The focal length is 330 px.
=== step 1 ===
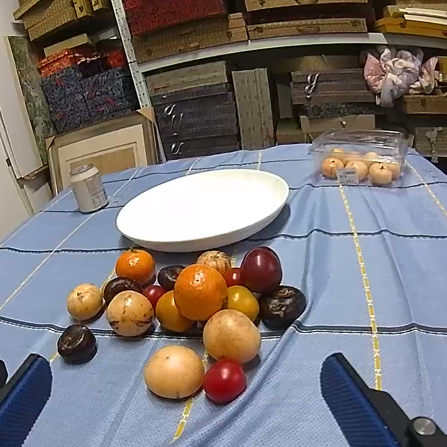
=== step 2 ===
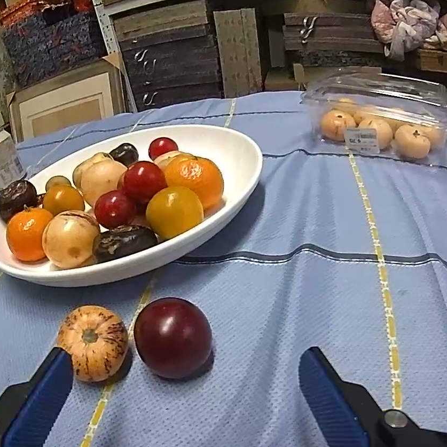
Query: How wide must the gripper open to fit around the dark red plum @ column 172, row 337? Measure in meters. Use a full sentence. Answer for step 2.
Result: The span of the dark red plum @ column 172, row 337 from edge to edge is 0.037 m.
